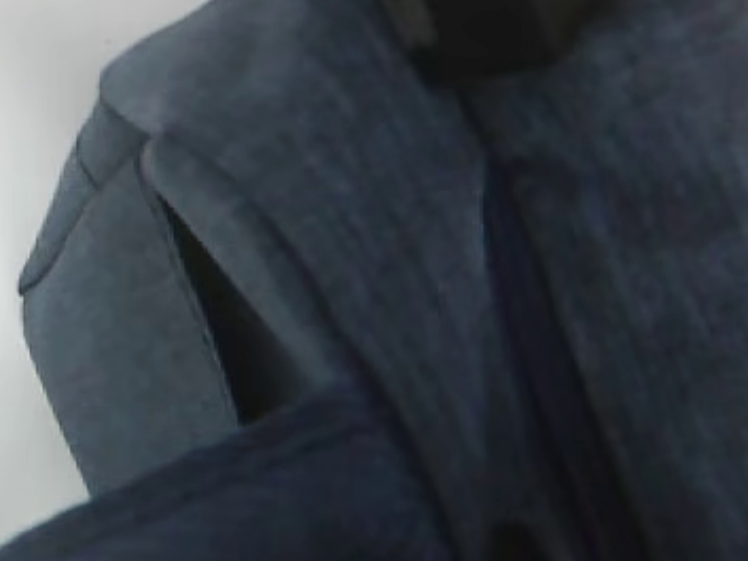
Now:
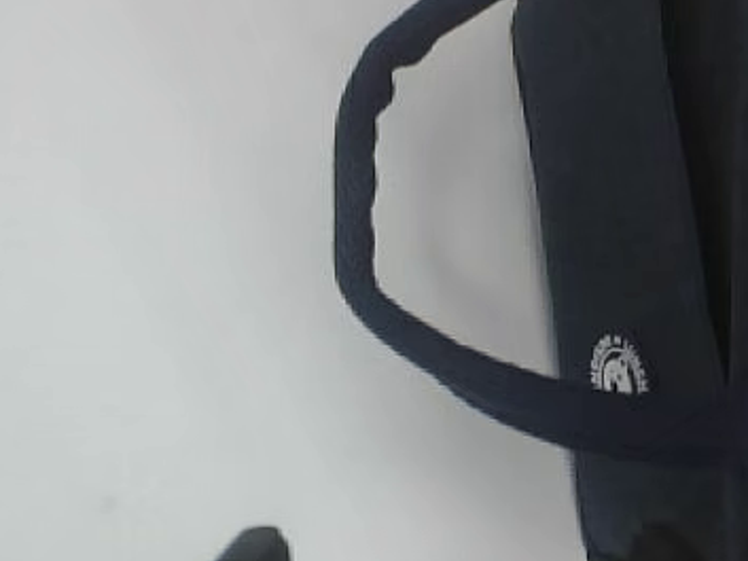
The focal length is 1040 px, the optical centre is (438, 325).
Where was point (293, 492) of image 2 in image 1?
out of view
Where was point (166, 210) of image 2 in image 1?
out of view
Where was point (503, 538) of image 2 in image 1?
out of view
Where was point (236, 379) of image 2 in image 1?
out of view
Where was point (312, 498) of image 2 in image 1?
out of view
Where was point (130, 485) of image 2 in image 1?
out of view
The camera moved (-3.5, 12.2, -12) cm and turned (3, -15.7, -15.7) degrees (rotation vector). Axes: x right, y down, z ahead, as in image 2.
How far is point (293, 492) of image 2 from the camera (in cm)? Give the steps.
In image 1: out of view, so can't triangulate
Estimated depth ≈ 41.1 cm
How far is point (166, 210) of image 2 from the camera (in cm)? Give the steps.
In image 1: out of view, so can't triangulate
Estimated depth ≈ 41.3 cm
